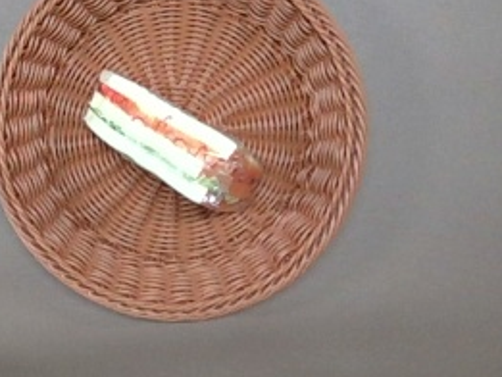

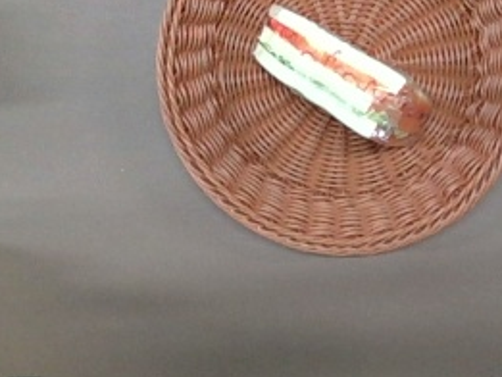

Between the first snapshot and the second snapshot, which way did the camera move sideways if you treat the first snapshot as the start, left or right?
left

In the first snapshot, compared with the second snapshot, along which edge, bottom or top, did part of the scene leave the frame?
bottom

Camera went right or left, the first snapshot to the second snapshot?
left

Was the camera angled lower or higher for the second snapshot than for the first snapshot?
lower

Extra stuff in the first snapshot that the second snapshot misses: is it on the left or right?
right

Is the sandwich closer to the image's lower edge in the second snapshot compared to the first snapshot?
no

